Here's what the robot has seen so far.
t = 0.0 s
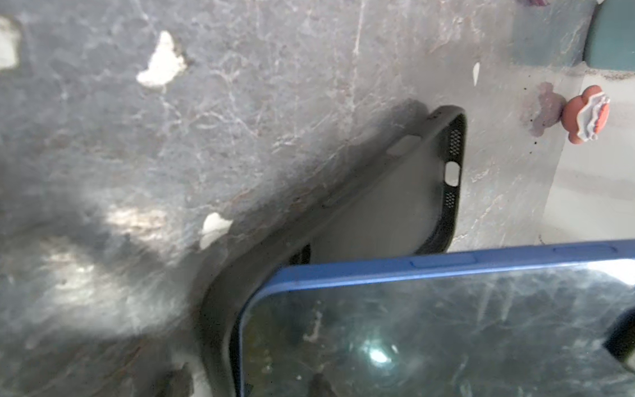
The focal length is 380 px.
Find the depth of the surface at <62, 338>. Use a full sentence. The camera's distance to the surface at <62, 338> comes out to 69 millimeters.
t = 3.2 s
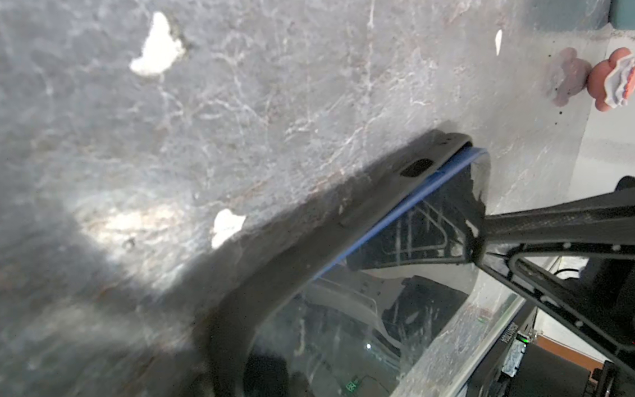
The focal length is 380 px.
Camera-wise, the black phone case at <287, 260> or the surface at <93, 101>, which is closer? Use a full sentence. When the black phone case at <287, 260> and the surface at <93, 101> are compared by distance to the camera, the closer is the surface at <93, 101>.
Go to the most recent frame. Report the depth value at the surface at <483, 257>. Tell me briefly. The depth at the surface at <483, 257> is 190 millimeters.
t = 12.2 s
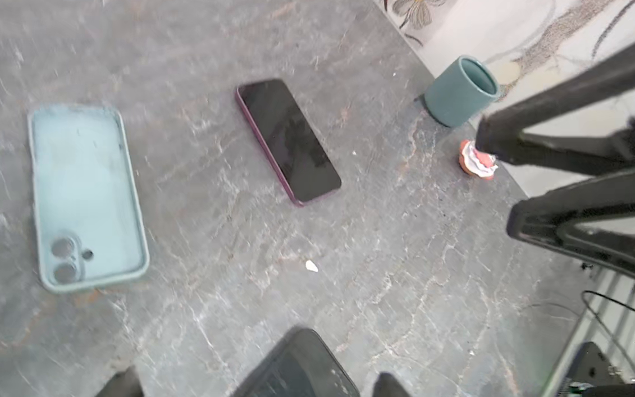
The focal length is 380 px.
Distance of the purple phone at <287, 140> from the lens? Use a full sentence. The range from the camera to the purple phone at <287, 140> is 413 millimeters.
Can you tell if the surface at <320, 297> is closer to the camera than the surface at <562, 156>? no
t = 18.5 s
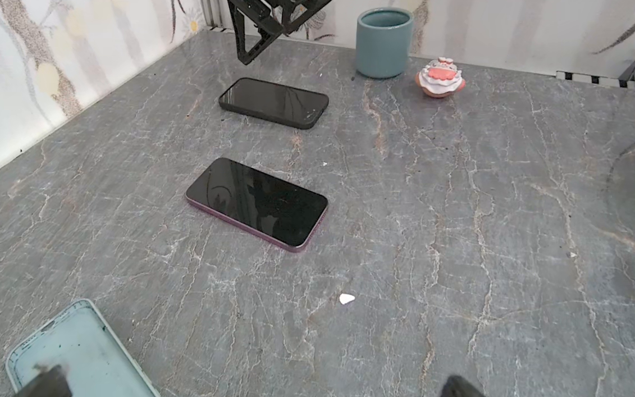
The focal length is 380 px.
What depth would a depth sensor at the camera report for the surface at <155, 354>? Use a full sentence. The z-distance from the camera to the surface at <155, 354> is 287 millimeters.
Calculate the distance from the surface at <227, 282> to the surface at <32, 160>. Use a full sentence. The actual distance between the surface at <227, 282> and the surface at <32, 160> is close to 345 millimeters.
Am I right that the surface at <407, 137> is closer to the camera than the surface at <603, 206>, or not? no
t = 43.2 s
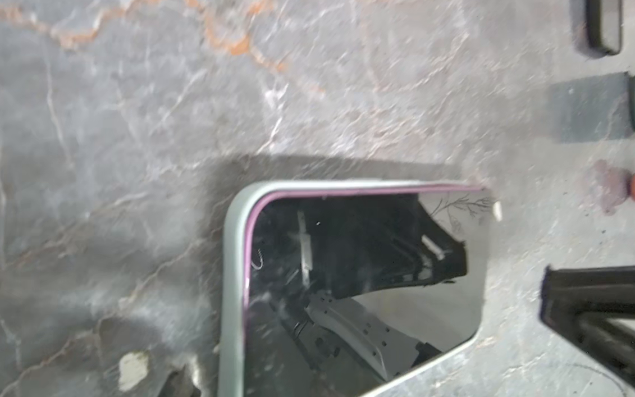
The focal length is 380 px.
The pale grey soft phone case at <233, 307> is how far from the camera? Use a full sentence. In this image, the depth of the pale grey soft phone case at <233, 307> is roughly 104 millimeters.
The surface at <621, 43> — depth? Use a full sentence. Relative to the camera, the surface at <621, 43> sits at a depth of 418 millimeters.
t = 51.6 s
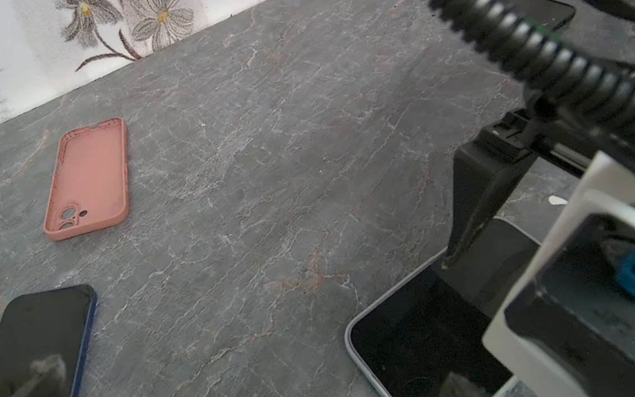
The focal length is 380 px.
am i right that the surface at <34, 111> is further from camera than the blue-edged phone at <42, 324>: yes
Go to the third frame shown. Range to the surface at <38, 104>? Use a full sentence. The camera is separated from the surface at <38, 104> by 282 millimeters.
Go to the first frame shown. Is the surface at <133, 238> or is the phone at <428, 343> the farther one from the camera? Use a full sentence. Of the surface at <133, 238> and the phone at <428, 343>, the more distant from the viewpoint is the phone at <428, 343>.
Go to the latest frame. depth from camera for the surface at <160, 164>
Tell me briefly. The depth at the surface at <160, 164> is 361 millimeters.
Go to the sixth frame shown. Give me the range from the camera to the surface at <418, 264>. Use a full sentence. The surface at <418, 264> lies at roughly 294 millimeters from the camera.
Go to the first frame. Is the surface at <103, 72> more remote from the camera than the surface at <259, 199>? no
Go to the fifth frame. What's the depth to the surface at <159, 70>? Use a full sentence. The z-distance from the camera to the surface at <159, 70> is 97 millimeters.
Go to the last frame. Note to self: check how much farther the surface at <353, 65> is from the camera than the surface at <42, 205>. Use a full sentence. The surface at <353, 65> sits deeper in the scene than the surface at <42, 205>, by 124 millimeters.
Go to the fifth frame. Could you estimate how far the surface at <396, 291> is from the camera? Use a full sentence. The estimated depth of the surface at <396, 291> from the camera is 157 millimeters.
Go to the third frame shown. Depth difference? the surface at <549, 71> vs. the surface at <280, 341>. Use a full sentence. The depth gap between the surface at <280, 341> and the farther surface at <549, 71> is 338 millimeters.
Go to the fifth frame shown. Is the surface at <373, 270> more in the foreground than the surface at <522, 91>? yes
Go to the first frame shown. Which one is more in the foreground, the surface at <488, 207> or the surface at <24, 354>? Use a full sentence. Of the surface at <488, 207> and the surface at <24, 354>, the one in front from the camera's view is the surface at <24, 354>.
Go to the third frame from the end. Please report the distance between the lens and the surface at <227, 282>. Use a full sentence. The surface at <227, 282> lies at roughly 333 millimeters from the camera.
